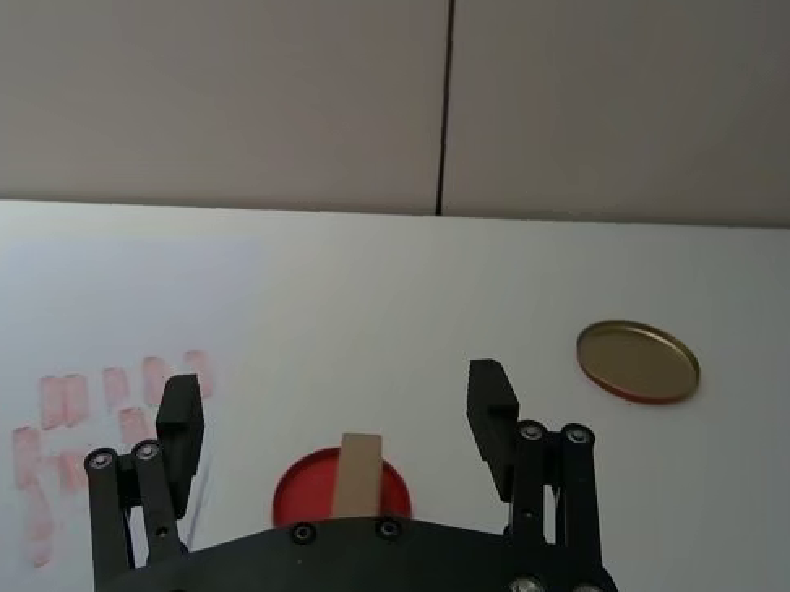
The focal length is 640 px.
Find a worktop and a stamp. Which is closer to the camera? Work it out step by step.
Worktop: pixel (531, 289), depth ≈ 45.3 cm
Stamp: pixel (360, 471), depth ≈ 28.3 cm
Comparison: 28.3 < 45.3
Closer: stamp
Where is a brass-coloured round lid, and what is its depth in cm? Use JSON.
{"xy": [636, 359], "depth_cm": 39.1}
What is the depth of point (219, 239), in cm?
51.4
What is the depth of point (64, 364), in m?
0.404
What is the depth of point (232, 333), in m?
0.425
